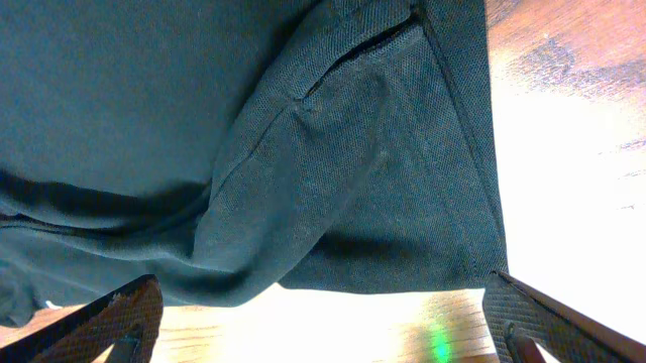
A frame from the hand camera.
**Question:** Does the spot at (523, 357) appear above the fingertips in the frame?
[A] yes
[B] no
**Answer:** [B] no

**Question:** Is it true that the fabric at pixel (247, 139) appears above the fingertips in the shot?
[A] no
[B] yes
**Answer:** [B] yes

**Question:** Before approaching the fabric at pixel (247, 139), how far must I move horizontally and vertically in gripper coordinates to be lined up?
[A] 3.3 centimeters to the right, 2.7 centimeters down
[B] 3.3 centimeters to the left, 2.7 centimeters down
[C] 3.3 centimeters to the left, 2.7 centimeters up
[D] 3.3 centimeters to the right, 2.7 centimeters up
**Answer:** [C] 3.3 centimeters to the left, 2.7 centimeters up

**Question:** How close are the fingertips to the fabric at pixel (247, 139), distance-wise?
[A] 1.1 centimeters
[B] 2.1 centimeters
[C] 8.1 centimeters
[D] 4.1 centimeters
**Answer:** [C] 8.1 centimeters

